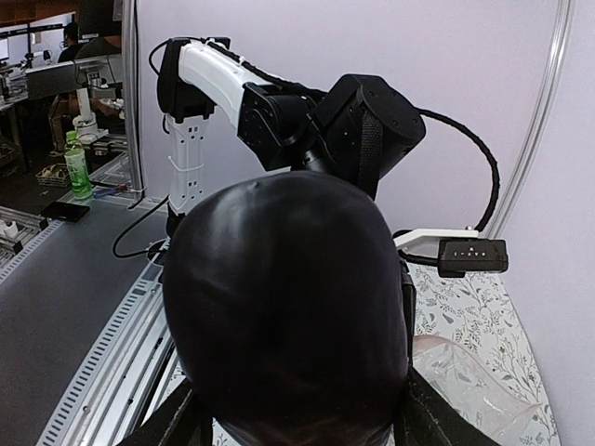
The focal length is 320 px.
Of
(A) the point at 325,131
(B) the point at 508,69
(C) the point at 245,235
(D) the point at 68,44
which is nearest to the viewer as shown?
(C) the point at 245,235

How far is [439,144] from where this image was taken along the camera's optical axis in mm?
699

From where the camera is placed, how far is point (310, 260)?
61 millimetres

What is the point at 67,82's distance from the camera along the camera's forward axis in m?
0.73

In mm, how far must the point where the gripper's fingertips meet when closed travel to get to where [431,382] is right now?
491

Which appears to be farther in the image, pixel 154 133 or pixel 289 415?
pixel 154 133

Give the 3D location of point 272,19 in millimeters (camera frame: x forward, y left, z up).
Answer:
(590, 57, 437)

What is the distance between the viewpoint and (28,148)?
2821mm

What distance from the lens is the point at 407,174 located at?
29.45 inches

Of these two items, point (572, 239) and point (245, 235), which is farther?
point (572, 239)

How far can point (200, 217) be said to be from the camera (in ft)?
0.22

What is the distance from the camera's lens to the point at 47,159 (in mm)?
2771

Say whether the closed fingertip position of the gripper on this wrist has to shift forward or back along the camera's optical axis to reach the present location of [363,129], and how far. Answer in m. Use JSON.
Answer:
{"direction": "forward", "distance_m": 0.103}

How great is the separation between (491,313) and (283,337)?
74.7 cm

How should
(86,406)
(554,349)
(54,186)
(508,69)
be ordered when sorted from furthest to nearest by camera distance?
(54,186), (508,69), (554,349), (86,406)

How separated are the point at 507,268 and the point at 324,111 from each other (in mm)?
177

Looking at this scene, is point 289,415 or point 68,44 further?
point 68,44

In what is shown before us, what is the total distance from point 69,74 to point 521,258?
1369mm

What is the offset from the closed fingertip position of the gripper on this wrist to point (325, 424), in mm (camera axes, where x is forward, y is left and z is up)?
(-25, -5, 1)

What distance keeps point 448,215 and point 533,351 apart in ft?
1.38

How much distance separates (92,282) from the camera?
1.858 ft

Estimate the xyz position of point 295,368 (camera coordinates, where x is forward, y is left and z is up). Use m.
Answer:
(0.065, 0.001, -0.032)

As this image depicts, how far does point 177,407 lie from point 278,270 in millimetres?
49

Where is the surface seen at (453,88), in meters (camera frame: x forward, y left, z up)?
(0.623, -0.353, 0.302)

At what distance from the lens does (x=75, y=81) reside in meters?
0.75

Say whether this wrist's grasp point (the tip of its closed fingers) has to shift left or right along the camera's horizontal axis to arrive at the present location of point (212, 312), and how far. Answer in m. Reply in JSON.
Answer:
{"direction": "left", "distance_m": 0.020}

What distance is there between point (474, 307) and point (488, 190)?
315 mm
